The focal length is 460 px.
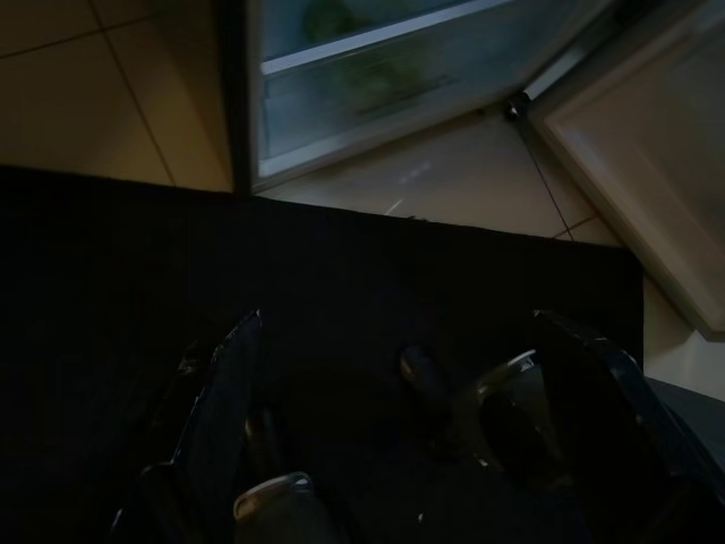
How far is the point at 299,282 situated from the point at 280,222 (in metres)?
0.095

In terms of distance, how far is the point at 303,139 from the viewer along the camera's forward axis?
60.7cm

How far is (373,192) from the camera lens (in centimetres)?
73.6

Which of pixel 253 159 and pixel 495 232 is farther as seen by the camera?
pixel 495 232

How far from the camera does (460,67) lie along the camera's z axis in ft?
2.016

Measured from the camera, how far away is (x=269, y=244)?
679 millimetres

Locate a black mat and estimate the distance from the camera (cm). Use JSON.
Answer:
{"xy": [339, 295], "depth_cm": 69.3}

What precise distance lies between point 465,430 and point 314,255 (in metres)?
0.355

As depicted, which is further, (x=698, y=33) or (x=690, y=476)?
(x=698, y=33)

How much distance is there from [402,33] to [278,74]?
0.437 ft

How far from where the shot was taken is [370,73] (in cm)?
51.4

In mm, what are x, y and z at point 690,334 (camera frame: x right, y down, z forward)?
(588, 117, 840)

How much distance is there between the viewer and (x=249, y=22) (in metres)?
0.300

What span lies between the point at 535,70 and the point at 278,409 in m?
0.645

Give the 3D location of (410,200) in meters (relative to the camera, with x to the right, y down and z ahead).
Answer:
(0.067, -0.117, 0.752)

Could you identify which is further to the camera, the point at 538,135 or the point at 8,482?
the point at 538,135

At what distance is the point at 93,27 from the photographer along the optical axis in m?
0.671

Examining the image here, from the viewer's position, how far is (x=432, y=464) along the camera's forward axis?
0.675 meters
